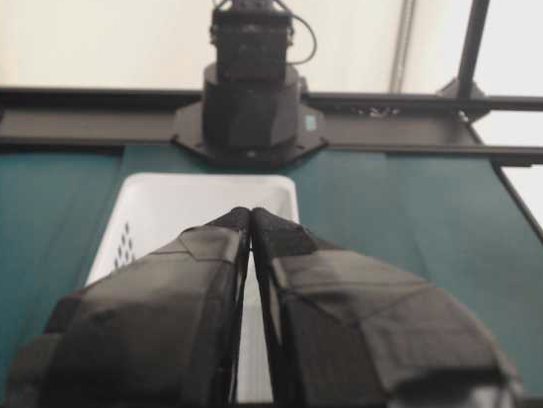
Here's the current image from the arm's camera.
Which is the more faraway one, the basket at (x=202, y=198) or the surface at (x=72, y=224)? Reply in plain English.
The surface at (x=72, y=224), by depth.
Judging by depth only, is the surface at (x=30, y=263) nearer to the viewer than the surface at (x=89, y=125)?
Yep.
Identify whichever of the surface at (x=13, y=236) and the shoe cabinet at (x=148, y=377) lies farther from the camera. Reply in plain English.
No shoe cabinet in view, so I can't say.
